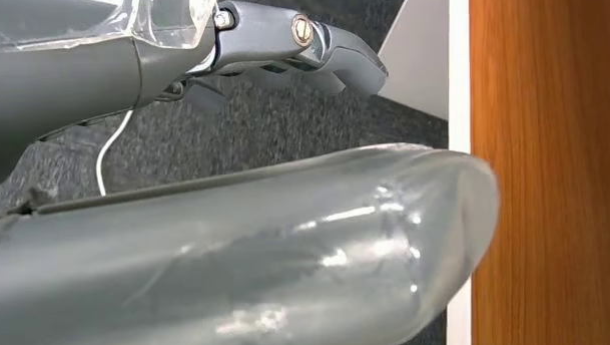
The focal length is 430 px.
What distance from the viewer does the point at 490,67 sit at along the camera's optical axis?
10.96 inches

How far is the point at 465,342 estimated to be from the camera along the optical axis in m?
0.211

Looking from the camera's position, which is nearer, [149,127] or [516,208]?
[516,208]

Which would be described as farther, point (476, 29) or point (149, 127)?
point (149, 127)

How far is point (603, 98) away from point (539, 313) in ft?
0.579

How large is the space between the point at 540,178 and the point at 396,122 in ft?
2.952

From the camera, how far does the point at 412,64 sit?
104.3cm

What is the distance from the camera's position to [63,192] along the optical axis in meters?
0.773

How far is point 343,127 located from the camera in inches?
42.26

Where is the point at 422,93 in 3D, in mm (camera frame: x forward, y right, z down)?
(1134, 296, -199)

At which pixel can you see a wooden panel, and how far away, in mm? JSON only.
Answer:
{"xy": [550, 170], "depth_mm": 272}

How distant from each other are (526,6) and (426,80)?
2.578 ft

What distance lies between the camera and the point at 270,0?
43.59 inches

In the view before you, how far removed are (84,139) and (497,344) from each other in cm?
81.9

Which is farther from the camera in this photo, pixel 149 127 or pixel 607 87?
pixel 149 127

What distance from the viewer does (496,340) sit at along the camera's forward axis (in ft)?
0.702

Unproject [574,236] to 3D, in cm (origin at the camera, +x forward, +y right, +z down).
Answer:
(26.2, 15.8, 3.8)

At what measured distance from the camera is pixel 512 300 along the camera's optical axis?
22.7 cm
